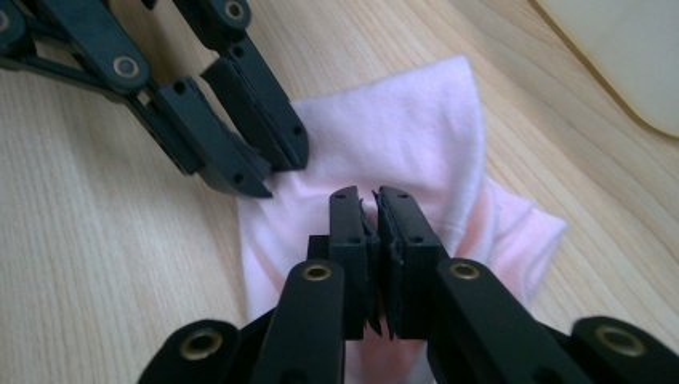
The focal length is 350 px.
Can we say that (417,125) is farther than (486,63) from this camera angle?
No

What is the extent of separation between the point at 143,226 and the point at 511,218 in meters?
0.126

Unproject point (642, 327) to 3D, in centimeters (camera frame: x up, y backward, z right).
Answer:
(-4.5, -11.6, 10.1)

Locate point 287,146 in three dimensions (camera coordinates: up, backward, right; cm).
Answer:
(1.4, -10.8, -1.6)

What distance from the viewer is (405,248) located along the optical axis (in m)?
0.065

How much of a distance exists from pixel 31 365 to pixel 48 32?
9.0 cm

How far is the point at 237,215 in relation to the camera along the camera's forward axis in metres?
0.119

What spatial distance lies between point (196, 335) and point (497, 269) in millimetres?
95

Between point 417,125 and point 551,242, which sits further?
point 551,242

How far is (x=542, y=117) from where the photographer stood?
14.9 cm

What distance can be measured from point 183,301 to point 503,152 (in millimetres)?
129

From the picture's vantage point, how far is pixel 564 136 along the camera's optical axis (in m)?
0.146

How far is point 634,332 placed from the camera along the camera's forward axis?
0.167 ft

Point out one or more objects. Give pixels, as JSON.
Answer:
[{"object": "cloth", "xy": [401, 135]}]

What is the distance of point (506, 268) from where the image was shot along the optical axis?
11.5cm

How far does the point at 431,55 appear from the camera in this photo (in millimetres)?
159

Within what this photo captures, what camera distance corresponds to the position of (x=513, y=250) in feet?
0.387

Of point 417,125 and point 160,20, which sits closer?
point 417,125
